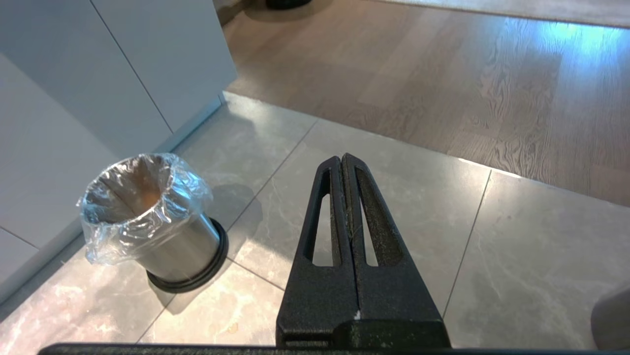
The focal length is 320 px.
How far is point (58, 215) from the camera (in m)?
0.831
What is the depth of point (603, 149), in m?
0.919
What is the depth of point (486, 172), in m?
0.908
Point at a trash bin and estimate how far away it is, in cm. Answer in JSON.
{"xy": [148, 217], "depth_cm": 60.2}
